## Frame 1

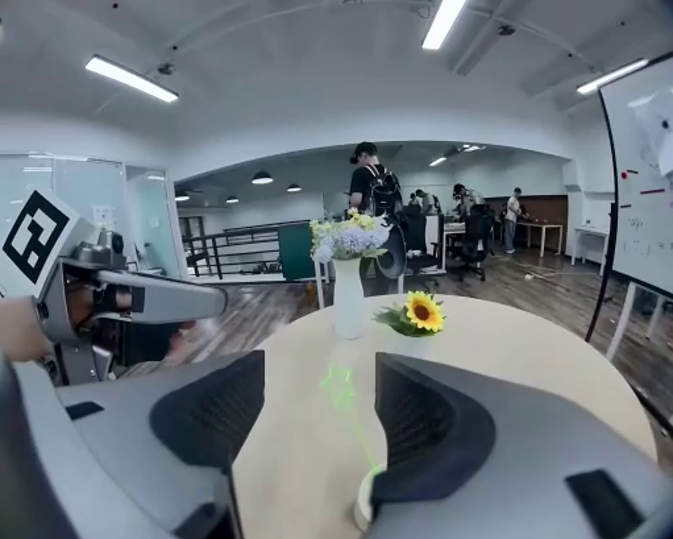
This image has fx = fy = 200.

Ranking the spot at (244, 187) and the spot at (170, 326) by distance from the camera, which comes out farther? The spot at (244, 187)
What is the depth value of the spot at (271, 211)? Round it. About 4.1 m
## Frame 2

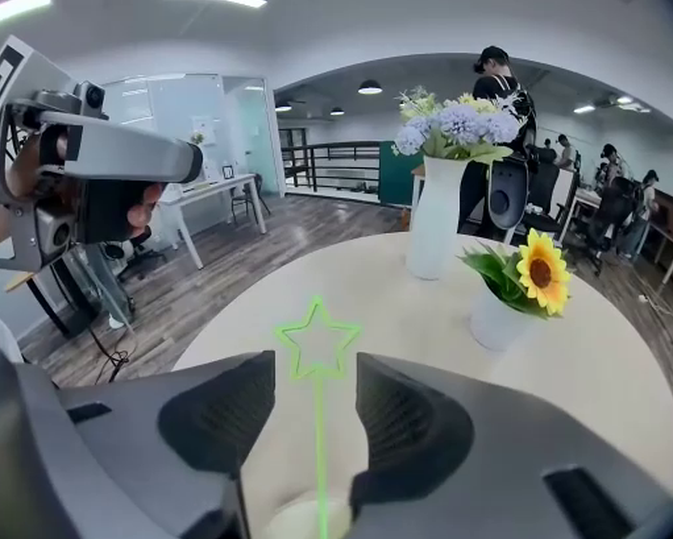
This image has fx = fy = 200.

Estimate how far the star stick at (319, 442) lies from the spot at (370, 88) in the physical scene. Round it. About 4.4 m
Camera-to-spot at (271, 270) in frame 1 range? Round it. About 3.7 m
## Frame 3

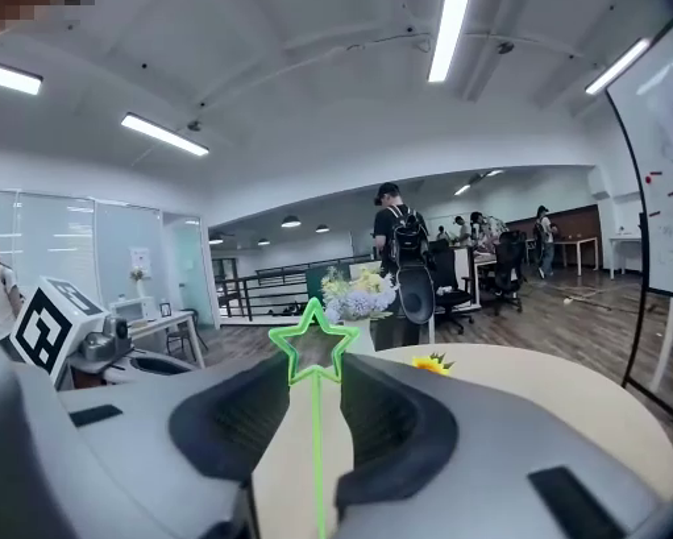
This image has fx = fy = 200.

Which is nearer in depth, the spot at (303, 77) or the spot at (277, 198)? The spot at (303, 77)
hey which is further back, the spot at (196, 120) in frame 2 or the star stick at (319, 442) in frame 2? The spot at (196, 120) in frame 2
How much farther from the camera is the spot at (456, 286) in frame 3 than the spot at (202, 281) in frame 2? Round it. 0.8 m
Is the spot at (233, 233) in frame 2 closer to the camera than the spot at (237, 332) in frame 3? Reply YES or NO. YES
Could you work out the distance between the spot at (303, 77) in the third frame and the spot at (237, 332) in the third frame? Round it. About 4.2 m
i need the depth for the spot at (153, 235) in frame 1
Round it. About 2.7 m
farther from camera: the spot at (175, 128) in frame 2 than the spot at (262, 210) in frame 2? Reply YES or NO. NO
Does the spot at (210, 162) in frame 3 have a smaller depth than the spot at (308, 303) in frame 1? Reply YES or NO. NO
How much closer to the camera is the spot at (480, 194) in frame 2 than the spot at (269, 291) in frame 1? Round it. 1.7 m
